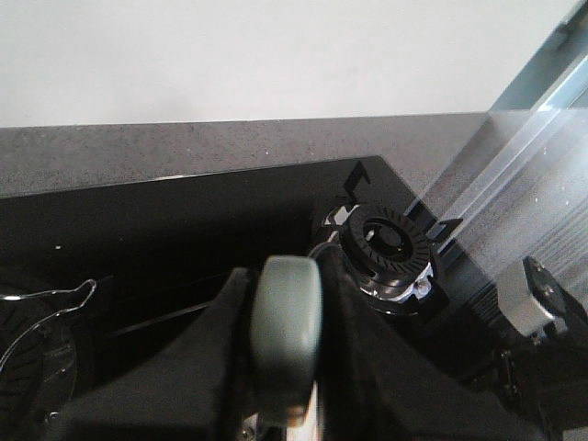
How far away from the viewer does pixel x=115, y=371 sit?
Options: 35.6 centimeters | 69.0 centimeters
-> 35.6 centimeters
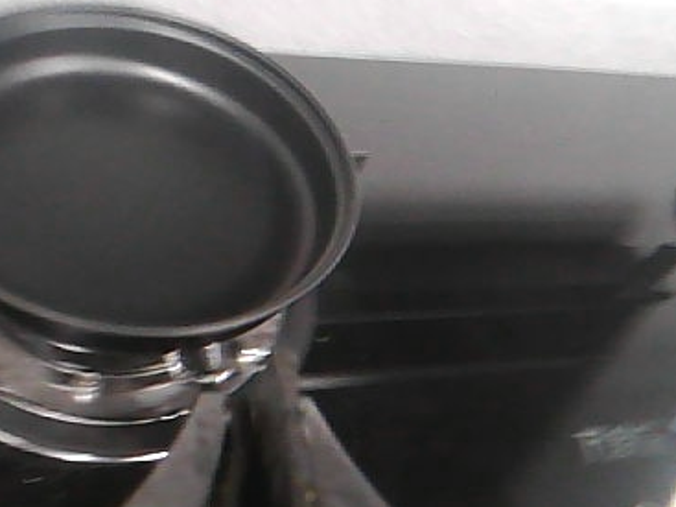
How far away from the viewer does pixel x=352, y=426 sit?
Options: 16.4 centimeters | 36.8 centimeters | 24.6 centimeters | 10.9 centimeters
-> 36.8 centimeters
